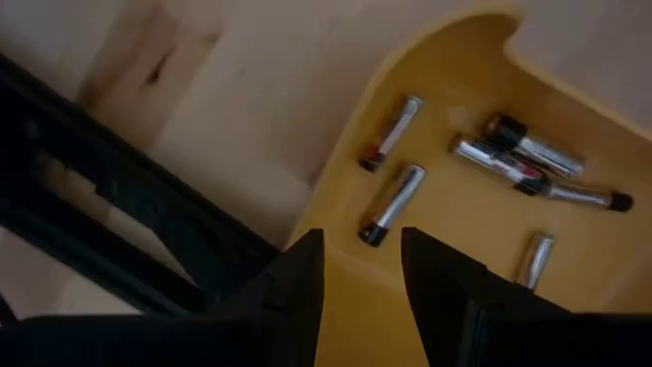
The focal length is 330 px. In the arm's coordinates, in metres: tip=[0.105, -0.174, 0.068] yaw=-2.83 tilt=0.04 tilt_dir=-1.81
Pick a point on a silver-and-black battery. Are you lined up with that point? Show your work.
Silver-and-black battery: pixel (397, 195)
Going straight down, the gripper lands at: (345, 182)
Gap right in the image: about 0.028 m
Gap up in the image: about -0.007 m
Image right, in the arm's axes = (cos(yaw), sin(yaw)) = (cos(-2.83), sin(-2.83)) = (-0.952, -0.307)
Image up, in the arm's axes = (-sin(yaw), cos(yaw)) = (0.307, -0.952)
Move = gap right * image right + gap up * image up = 0.028 * (-0.952, -0.307) + (-0.007) * (0.307, -0.952) = (-0.029, -0.002) m
New position = tip + move = (0.105, -0.174) + (-0.029, -0.002) = (0.076, -0.176) m
Distance to move = sqrt((-0.029)^2 + (-0.002)^2) = 0.029 m
Lined up (within 0.02 m)? 0.029 >= 0.02, so no
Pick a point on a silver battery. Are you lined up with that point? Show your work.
Silver battery: pixel (540, 246)
Going straight down, the gripper lands at: (345, 182)
Gap right in the image: about 0.108 m
Gap up in the image: about -0.036 m
Image right, in the arm's axes = (cos(yaw), sin(yaw)) = (cos(-2.83), sin(-2.83)) = (-0.952, -0.307)
Image up, in the arm's axes = (-sin(yaw), cos(yaw)) = (0.307, -0.952)
Move = gap right * image right + gap up * image up = 0.108 * (-0.952, -0.307) + (-0.036) * (0.307, -0.952) = (-0.114, 0.001) m
New position = tip + move = (0.105, -0.174) + (-0.114, 0.001) = (-0.009, -0.173) m
Distance to move = sqrt((-0.114)^2 + 0.001^2) = 0.114 m
Lined up (within 0.02 m)? 0.114 >= 0.02, so no
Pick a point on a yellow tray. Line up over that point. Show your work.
Yellow tray: pixel (470, 80)
Going straight down, the gripper lands at: (345, 182)
Gap right in the image: about 0.058 m
Gap up in the image: about 0.052 m
Image right, in the arm's axes = (cos(yaw), sin(yaw)) = (cos(-2.83), sin(-2.83)) = (-0.952, -0.307)
Image up, in the arm's axes = (-sin(yaw), cos(yaw)) = (0.307, -0.952)
Move = gap right * image right + gap up * image up = 0.058 * (-0.952, -0.307) + 0.052 * (0.307, -0.952) = (-0.039, -0.067) m
New position = tip + move = (0.105, -0.174) + (-0.039, -0.067) = (0.066, -0.241) m
Distance to move = sqrt((-0.039)^2 + (-0.067)^2) = 0.078 m
Lined up before moving (within 0.02 m)? 0.078 >= 0.02, so no
